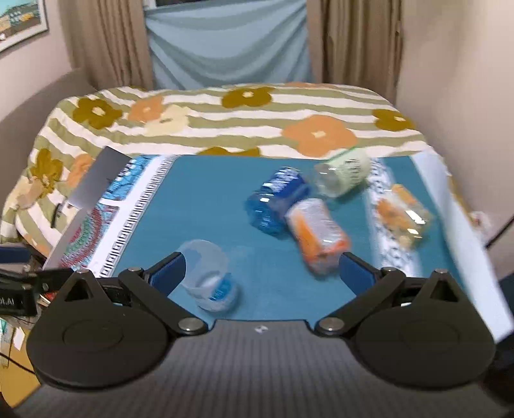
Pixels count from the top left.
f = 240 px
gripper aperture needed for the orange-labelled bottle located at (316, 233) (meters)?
0.055
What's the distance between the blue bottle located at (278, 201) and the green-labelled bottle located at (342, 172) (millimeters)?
116
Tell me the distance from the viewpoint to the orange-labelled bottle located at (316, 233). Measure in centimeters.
27.5
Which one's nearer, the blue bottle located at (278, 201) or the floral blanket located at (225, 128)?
blue bottle
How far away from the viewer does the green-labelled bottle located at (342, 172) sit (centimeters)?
34.8
